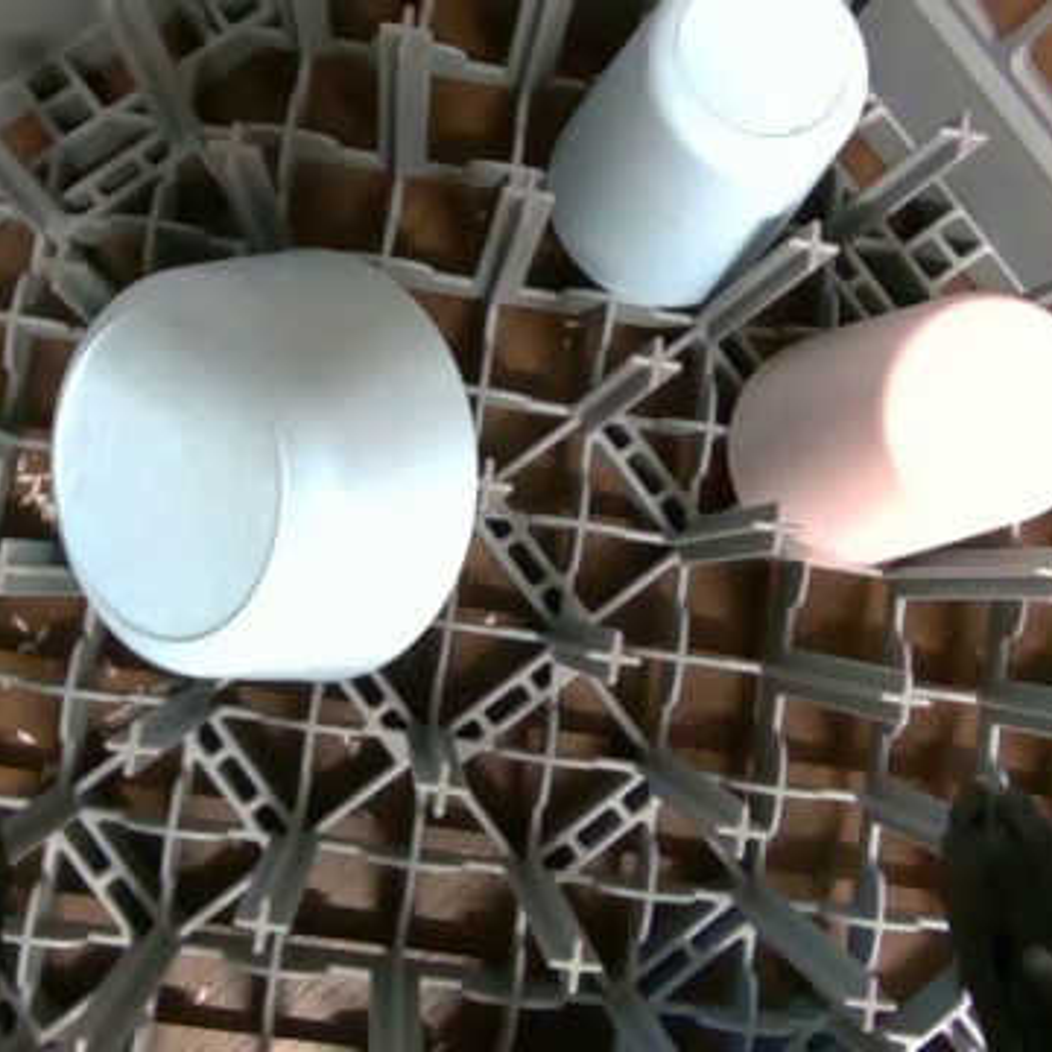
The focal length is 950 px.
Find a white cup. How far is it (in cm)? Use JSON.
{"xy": [264, 425], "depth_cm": 20.6}
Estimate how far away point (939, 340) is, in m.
0.22
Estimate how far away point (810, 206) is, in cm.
32.3
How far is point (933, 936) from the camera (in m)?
0.09
